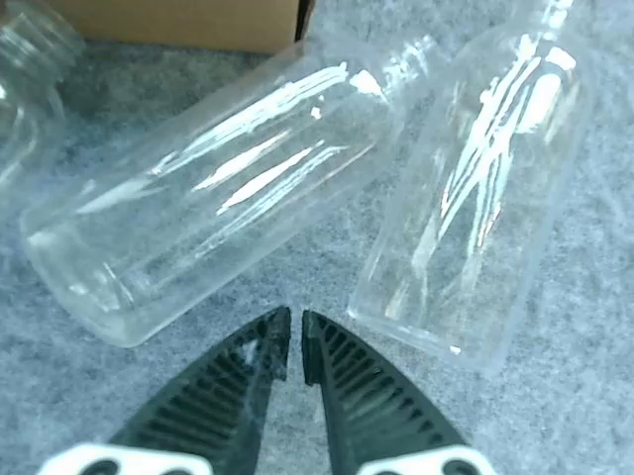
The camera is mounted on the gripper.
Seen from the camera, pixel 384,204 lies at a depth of 5.6 in.
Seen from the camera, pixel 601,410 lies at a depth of 5.6 in.
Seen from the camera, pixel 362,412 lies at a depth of 3.5 in.
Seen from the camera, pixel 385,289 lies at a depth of 5.5 in.
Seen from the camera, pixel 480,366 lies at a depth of 5.5 in.
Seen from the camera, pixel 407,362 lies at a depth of 5.4 in.
